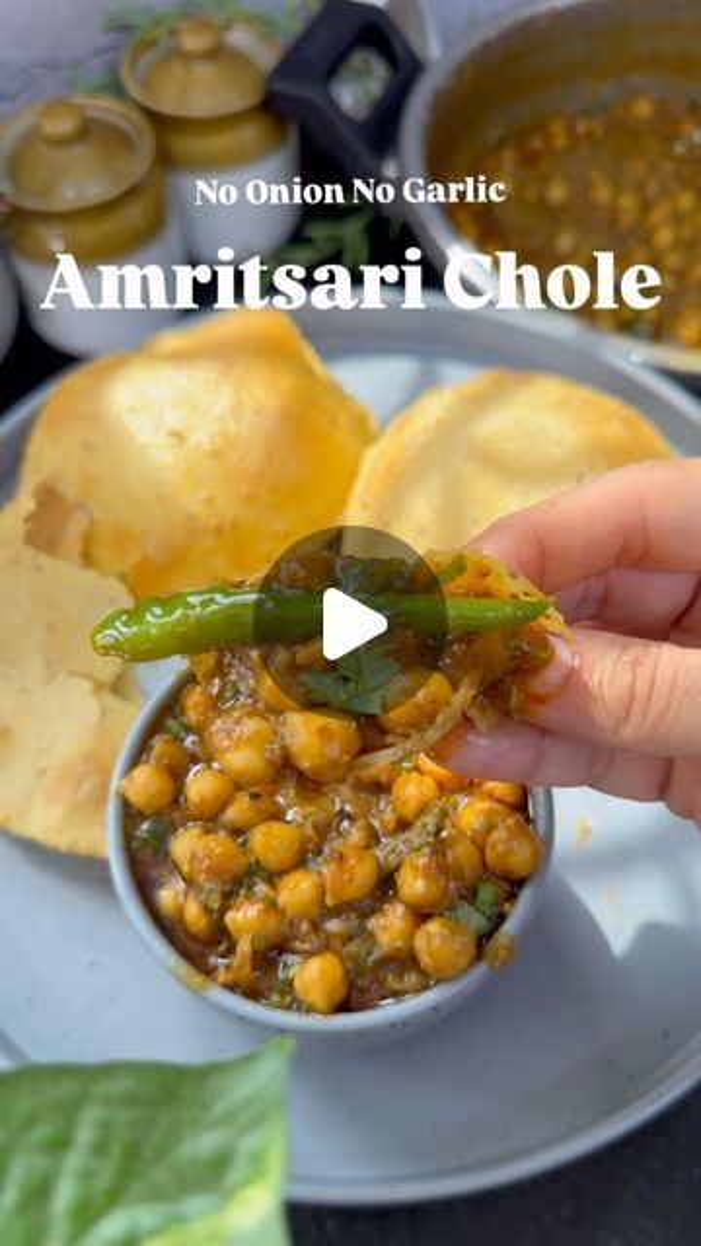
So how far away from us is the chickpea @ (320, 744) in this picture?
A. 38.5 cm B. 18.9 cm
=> A
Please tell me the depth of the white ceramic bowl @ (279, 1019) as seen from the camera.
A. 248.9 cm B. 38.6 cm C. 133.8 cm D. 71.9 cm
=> B
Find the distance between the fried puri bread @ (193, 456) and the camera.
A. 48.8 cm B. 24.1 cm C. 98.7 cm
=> A
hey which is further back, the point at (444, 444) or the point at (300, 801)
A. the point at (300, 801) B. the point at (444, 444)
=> B
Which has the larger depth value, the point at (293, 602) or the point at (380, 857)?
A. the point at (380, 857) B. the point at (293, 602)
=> A
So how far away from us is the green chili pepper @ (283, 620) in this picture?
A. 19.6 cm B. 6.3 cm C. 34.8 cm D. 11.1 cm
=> C
